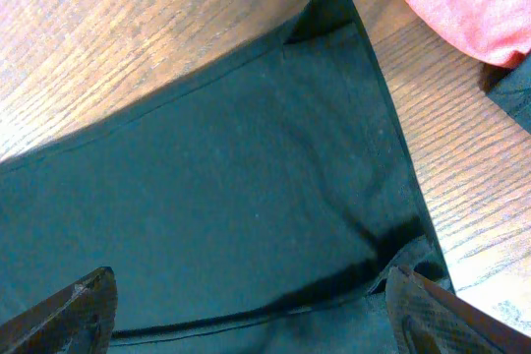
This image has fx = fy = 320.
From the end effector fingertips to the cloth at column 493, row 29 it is 180 millimeters.
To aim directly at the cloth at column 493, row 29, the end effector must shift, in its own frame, up.
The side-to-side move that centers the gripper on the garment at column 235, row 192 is 10 millimeters left.
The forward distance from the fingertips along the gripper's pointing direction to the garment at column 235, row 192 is 135 millimeters.
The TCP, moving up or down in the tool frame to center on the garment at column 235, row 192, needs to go 37 millimeters down.
